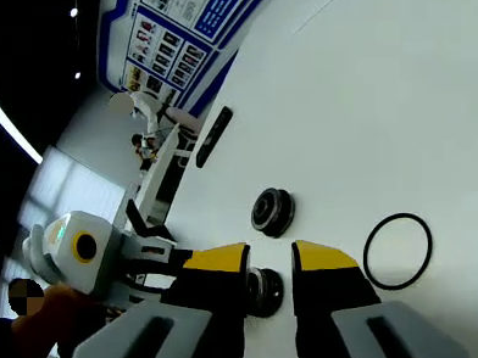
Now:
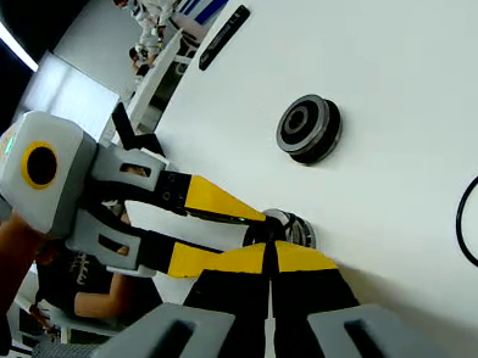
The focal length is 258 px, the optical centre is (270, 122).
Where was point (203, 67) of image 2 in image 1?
[200, 164]
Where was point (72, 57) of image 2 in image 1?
[74, 151]
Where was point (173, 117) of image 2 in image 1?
[178, 210]
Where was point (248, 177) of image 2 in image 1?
hidden
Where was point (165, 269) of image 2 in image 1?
hidden
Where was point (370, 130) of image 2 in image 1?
[310, 206]
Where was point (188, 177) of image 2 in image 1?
[190, 251]
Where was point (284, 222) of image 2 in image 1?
[258, 275]
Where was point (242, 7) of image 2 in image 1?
[225, 108]
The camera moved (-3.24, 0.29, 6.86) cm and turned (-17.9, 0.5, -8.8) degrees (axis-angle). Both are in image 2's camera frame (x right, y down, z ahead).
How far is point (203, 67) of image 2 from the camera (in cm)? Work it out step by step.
In image 1: (200, 164)
Lens distortion: small
Without the rotation = (200, 164) rotated by (17.9, -0.5, 8.8) degrees = (198, 72)
Parallax in x = 198 - 203 = -5 px, too small to triangulate
Estimated depth ≈ 50.6 cm
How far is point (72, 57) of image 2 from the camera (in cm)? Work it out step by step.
In image 1: (74, 151)
Lens distortion: too large to triangulate
Estimated depth ≈ 303.5 cm
